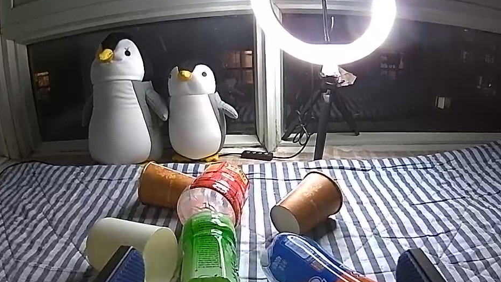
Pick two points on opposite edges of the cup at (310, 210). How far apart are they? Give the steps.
True size ≈ 5.9 cm
Edge pixels: (292, 191), (321, 222)
Apparent size = √((321 − 292)² + (222 − 191)²) = 42 px
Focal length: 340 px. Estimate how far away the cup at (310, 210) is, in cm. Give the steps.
Depth = focal length × true size / apparent size = 340 × 5.9 / 42 = 47.8 cm
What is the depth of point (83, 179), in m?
0.610
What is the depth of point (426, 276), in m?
0.096
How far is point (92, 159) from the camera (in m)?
0.722
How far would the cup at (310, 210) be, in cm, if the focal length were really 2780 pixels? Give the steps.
Depth = focal length × true size / apparent size = 2780 × 5.9 / 42 = 390.5 cm
